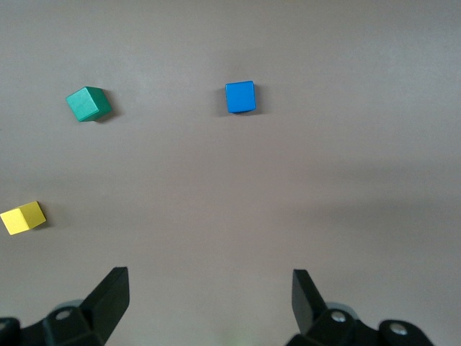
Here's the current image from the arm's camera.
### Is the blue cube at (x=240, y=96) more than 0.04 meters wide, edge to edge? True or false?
True

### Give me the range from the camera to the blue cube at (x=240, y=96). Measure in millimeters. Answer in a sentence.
In this image, the depth of the blue cube at (x=240, y=96) is roughly 486 millimeters.

